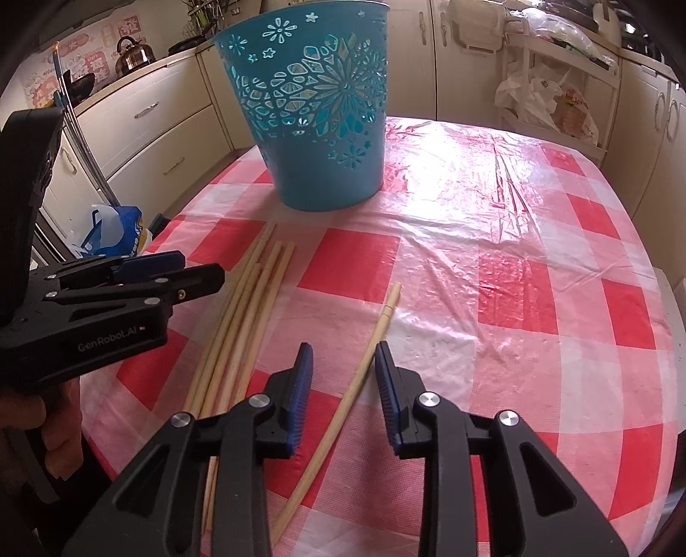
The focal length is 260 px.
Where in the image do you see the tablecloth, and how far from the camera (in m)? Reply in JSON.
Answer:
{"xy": [515, 257], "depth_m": 0.153}

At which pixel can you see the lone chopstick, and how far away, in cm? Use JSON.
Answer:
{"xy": [365, 363], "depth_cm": 12.7}

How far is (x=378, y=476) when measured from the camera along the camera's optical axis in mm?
92

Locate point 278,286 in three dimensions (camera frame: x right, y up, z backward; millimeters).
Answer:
(-43, 0, -166)

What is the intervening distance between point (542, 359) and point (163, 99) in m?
1.452

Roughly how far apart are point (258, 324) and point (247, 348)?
0.017 metres

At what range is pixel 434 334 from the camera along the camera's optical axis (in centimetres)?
13.2

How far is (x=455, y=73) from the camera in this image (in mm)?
647

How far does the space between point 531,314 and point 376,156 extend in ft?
0.511

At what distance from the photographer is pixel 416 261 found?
0.535ft

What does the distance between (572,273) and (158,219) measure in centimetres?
100.3

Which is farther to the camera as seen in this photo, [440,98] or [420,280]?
[440,98]

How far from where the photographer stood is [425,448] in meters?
0.063

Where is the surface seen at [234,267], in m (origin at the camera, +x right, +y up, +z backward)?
(-0.081, 0.015, -0.181)

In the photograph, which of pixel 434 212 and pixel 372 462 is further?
pixel 434 212

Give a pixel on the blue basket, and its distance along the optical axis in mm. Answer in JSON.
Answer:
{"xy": [317, 128], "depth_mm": 145}

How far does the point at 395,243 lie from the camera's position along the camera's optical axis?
17.5 centimetres

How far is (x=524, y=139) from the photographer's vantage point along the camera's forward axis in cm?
25.9

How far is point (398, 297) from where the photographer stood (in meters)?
0.149

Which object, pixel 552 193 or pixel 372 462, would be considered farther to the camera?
pixel 552 193
